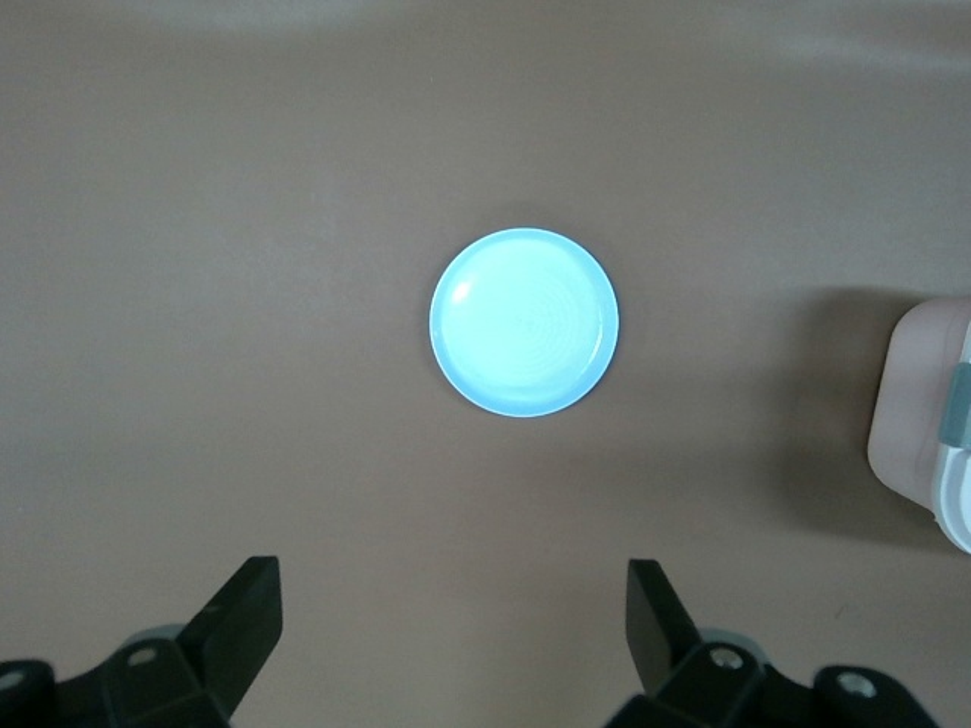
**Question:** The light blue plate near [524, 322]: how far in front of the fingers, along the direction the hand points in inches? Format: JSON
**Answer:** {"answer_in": 17.2}

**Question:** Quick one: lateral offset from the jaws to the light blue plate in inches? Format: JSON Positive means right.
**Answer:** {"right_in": 1.7}

